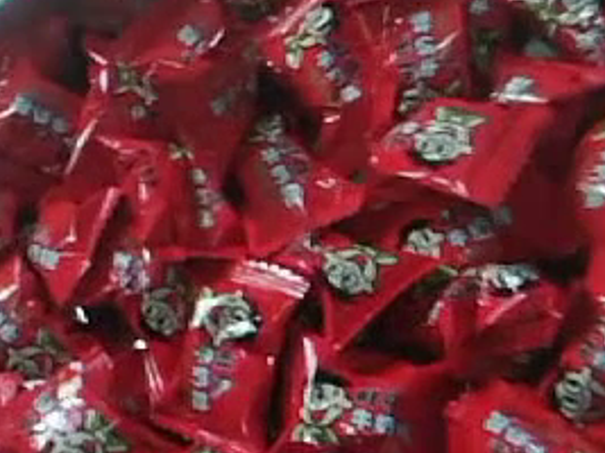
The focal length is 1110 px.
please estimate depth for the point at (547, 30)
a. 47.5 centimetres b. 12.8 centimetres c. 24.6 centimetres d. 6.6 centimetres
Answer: c. 24.6 centimetres
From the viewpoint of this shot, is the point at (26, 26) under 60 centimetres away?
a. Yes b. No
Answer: a. Yes
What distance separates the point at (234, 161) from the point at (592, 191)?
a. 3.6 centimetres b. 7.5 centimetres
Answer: b. 7.5 centimetres
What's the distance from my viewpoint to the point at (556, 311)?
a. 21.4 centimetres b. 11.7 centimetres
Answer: a. 21.4 centimetres
